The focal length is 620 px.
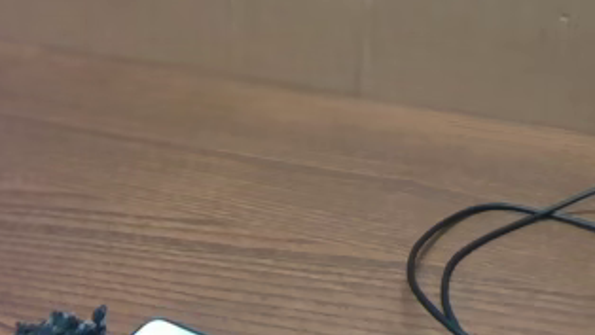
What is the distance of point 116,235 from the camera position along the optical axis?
0.44 m

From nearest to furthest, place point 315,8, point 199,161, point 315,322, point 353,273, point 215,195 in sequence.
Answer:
point 315,322 → point 353,273 → point 215,195 → point 199,161 → point 315,8

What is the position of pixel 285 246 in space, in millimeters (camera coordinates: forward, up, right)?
(425, -53, -6)

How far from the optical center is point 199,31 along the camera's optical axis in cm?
67.2

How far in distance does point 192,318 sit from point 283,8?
360mm

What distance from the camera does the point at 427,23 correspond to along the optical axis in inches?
22.93

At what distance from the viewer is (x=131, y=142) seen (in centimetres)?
55.4

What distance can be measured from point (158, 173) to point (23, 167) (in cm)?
10.3

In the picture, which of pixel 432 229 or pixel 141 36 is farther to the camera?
pixel 141 36

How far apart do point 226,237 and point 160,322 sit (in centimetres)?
9.0

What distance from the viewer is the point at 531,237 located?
16.76 inches

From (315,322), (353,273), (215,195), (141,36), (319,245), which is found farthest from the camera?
(141,36)

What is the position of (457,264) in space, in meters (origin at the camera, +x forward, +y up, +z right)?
(0.403, -0.065, 0.107)

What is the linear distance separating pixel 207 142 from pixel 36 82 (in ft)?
0.74

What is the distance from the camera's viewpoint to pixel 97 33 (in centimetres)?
71.7

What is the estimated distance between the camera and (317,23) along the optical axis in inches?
24.50

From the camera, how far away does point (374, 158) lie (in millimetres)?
528

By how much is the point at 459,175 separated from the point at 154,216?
0.24 metres

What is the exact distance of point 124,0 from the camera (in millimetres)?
687

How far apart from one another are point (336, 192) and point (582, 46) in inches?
10.86

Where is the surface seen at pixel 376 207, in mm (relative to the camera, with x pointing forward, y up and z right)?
(464, -30, 60)

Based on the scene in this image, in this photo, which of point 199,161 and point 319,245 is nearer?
point 319,245

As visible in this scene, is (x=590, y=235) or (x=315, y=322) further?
(x=590, y=235)
